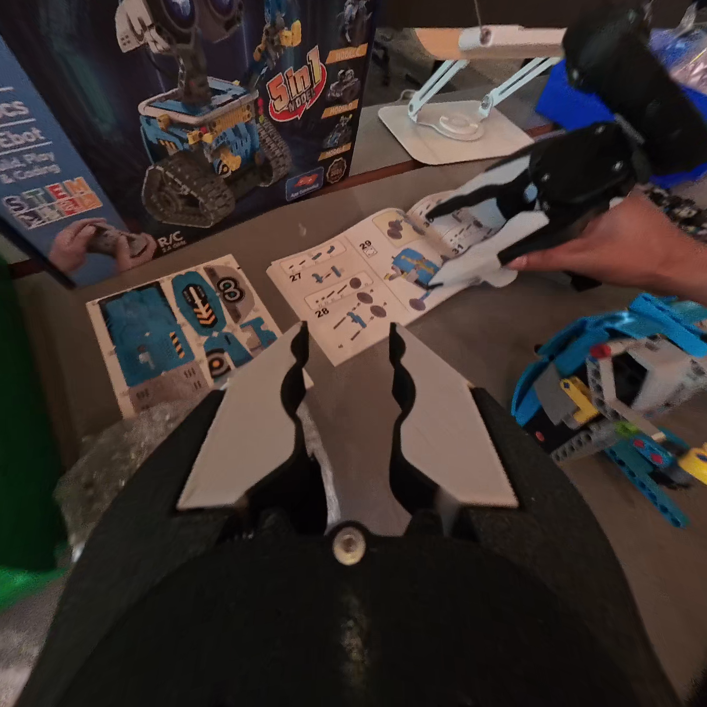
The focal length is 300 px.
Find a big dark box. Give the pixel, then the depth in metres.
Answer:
(214, 126), 0.234 metres

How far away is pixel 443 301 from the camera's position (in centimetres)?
30.1

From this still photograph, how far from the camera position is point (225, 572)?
4.8cm

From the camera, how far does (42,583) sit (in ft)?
0.49

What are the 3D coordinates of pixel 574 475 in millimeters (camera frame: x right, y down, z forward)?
(170, 94, 228)

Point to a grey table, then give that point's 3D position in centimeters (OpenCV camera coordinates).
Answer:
[478,352], at (11.6, -0.1, 27.6)

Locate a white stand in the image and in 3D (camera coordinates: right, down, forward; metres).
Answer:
(455, 130), at (0.157, -0.344, 0.458)

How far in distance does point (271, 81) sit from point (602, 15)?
0.21 m

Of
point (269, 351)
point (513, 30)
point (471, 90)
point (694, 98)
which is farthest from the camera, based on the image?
point (471, 90)

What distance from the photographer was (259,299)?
0.28 m

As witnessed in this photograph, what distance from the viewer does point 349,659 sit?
0.04m

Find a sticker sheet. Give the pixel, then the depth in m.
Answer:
[168,336], 0.251 m

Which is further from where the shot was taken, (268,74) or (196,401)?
(268,74)

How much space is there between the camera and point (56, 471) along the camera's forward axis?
185 mm

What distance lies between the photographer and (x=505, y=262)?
0.789ft

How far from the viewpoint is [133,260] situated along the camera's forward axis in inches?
10.80

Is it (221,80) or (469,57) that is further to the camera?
(469,57)

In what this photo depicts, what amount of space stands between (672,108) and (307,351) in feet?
0.81

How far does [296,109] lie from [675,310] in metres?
0.32

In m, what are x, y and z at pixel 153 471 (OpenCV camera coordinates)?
(-0.046, 0.027, 0.068)

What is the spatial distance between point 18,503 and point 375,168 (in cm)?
45.8
